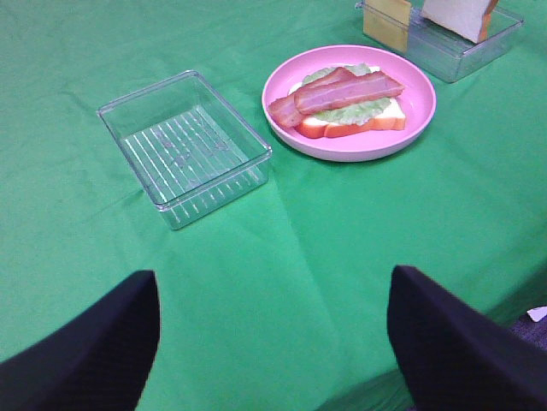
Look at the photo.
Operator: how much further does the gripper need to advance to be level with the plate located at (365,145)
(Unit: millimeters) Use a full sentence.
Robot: Along where the gripper points, the separation between its tips and the plate located at (365,145) is 382 millimeters.
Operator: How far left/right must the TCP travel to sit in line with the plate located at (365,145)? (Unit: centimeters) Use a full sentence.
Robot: Lining my fingers up with the plate located at (365,145) takes a sideways move of 12 centimeters right.
